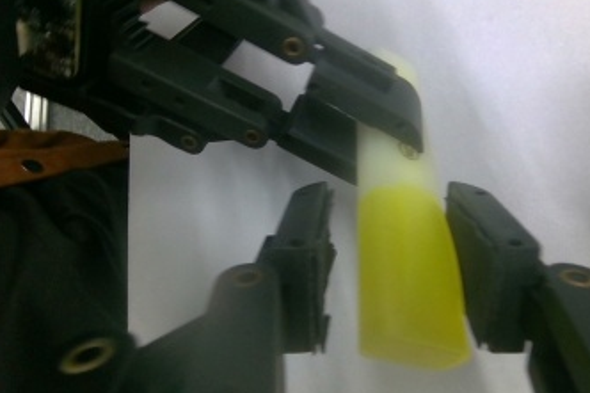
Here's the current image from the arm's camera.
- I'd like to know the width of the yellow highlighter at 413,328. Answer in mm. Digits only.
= 21
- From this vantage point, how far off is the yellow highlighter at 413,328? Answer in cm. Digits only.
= 7.4
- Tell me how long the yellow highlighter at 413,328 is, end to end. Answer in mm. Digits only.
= 50
